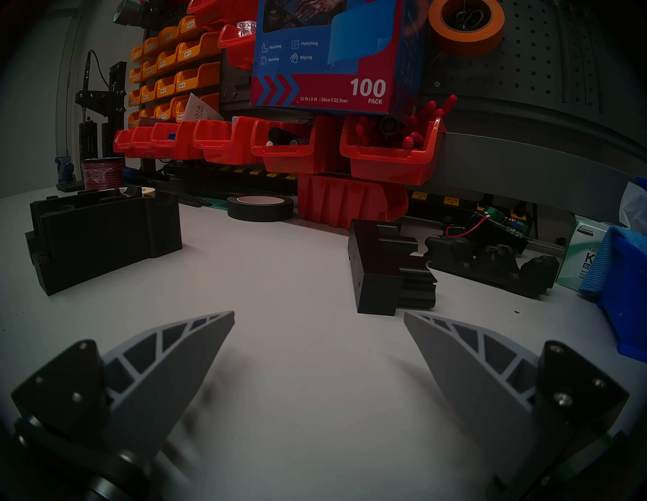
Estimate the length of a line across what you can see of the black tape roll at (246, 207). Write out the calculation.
True size ≈ 10.4 cm
Opposite edges: (227, 208), (293, 209)
Apparent size = √((293 − 227)² + (209 − 208)²) = 66 px
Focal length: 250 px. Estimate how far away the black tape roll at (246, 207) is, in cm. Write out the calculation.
Distance = focal length × true size / apparent size = 250 × 10.4 / 66 = 39.4 cm
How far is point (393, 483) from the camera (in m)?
0.070
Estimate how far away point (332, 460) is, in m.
0.079
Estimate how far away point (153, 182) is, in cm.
61.8
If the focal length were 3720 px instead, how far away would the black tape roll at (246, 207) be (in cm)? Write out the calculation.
Distance = focal length × true size / apparent size = 3720 × 10.4 / 66 = 586.2 cm
